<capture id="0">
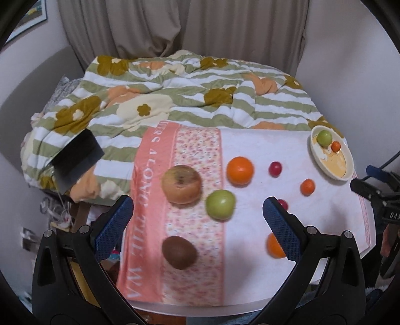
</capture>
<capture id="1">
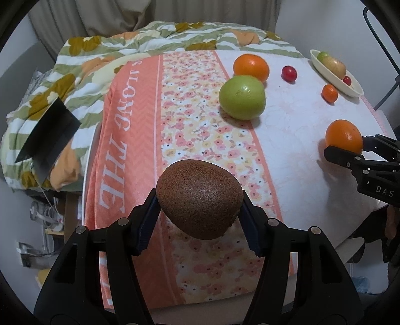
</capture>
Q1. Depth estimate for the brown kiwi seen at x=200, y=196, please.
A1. approximately 87 millimeters

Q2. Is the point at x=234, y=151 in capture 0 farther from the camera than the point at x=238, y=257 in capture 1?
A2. yes

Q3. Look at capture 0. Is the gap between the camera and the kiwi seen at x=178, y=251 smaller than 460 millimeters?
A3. yes

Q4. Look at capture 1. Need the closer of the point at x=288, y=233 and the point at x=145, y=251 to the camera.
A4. the point at x=288, y=233

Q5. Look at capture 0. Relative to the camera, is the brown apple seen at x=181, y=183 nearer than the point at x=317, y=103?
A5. yes

